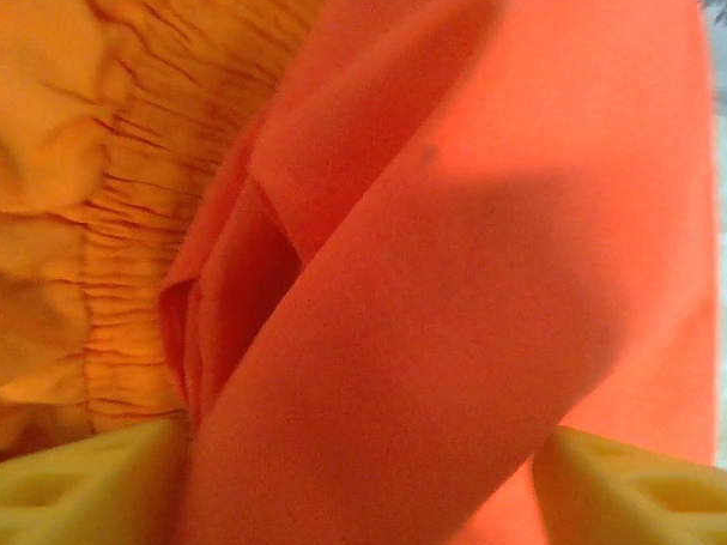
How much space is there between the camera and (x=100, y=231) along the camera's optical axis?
5.07 inches

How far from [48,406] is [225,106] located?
0.321ft

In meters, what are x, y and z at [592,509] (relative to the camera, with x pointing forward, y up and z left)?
(0.071, -0.036, -0.035)

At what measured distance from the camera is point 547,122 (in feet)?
0.272

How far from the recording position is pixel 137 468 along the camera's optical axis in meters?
0.075

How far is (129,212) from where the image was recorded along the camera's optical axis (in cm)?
13.2

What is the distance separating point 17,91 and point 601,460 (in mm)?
147

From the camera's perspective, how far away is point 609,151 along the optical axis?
0.287 feet

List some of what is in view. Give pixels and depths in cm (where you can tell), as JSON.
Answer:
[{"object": "red-orange shorts", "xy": [458, 283]}, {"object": "yellow-orange shorts", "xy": [74, 163], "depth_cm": 12.0}]

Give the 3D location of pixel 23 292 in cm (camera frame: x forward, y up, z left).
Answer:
(11.9, -0.5, 8.8)

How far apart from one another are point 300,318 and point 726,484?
6.8 cm

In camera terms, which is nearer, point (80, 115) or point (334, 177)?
point (334, 177)

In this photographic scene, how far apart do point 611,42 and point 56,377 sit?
152mm

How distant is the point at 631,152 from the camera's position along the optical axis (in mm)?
90

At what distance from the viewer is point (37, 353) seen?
11.9cm

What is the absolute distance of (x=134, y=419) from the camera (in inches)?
5.66

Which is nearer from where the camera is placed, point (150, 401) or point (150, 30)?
point (150, 30)
